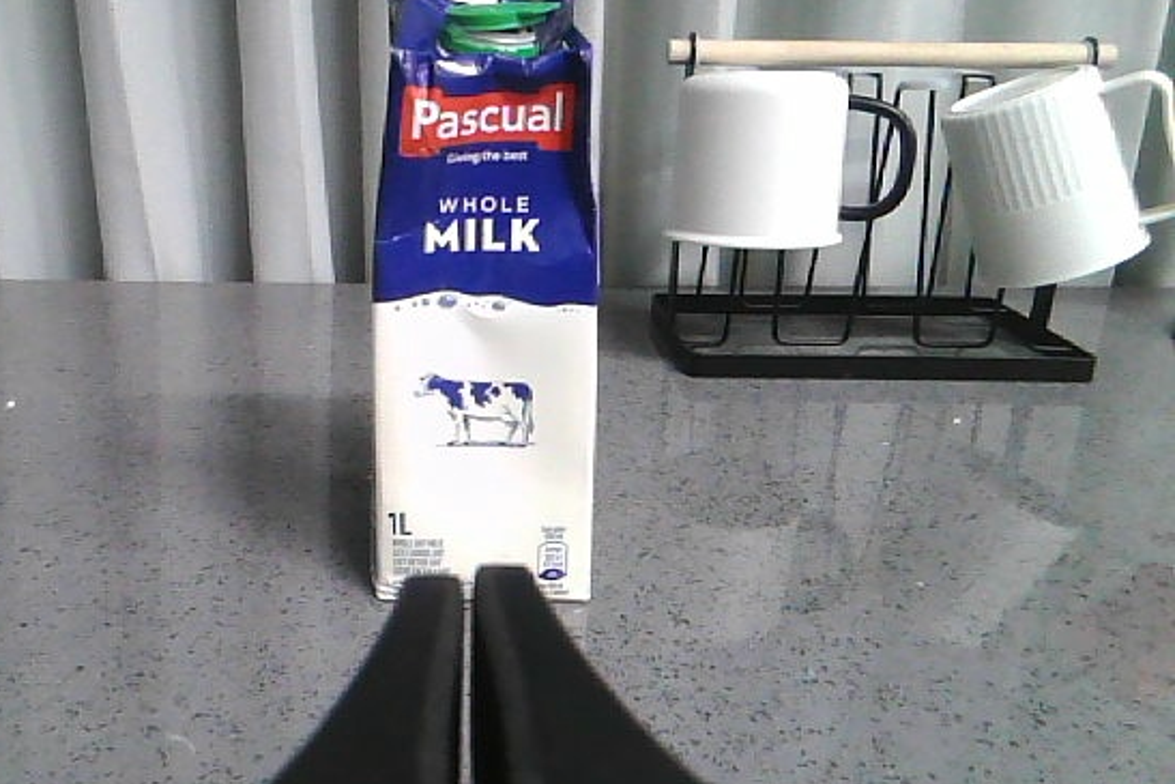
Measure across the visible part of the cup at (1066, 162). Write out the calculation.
Physical span: about 10.4 cm
Edge pixels: (1051, 72), (1086, 273)
Apparent span = sqrt((1086 - 1051)^2 + (273 - 72)^2) = 204 px
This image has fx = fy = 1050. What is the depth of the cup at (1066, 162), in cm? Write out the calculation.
Depth = focal length * physical span / apparent span = 1050 * 10.4 / 204 = 53.5 cm
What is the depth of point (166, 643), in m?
0.338
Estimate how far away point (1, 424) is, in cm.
51.0
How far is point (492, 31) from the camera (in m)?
0.311
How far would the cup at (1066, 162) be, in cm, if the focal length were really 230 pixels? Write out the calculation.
Depth = focal length * physical span / apparent span = 230 * 10.4 / 204 = 11.7 cm
